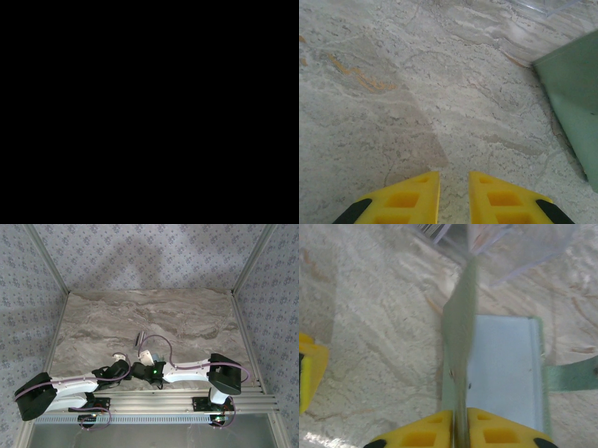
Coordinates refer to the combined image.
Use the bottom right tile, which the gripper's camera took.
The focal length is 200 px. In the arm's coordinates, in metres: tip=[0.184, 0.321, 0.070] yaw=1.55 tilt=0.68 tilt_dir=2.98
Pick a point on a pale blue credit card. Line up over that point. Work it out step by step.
Pale blue credit card: pixel (502, 369)
Going straight down, the gripper lands at: (460, 418)
Error right in the image: about 0.041 m
Error up in the image: about 0.029 m
Image right, in the arm's axes = (cos(yaw), sin(yaw)) = (cos(1.55), sin(1.55)) = (0.021, 1.000)
Image up, in the arm's axes = (-sin(yaw), cos(yaw)) = (-1.000, 0.021)
Move = error right * image right + error up * image up = 0.041 * (0.021, 1.000) + 0.029 * (-1.000, 0.021) = (-0.028, 0.042) m
Goal = tip + move = (0.184, 0.321) + (-0.028, 0.042) = (0.156, 0.363) m
Distance to move = sqrt((-0.028)^2 + 0.042^2) = 0.050 m
Lined up before the move (within 0.02 m)? 0.050 >= 0.02, so no
